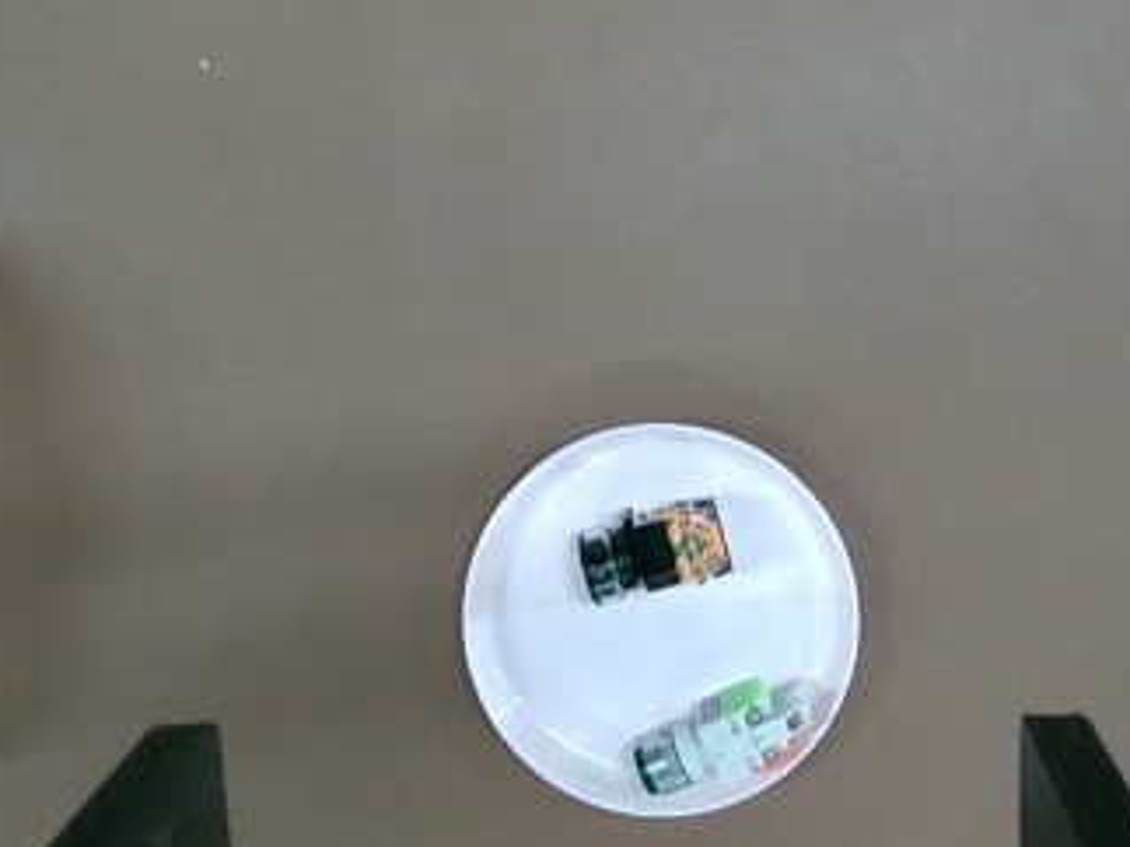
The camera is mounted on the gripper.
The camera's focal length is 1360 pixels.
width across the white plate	18.4 cm
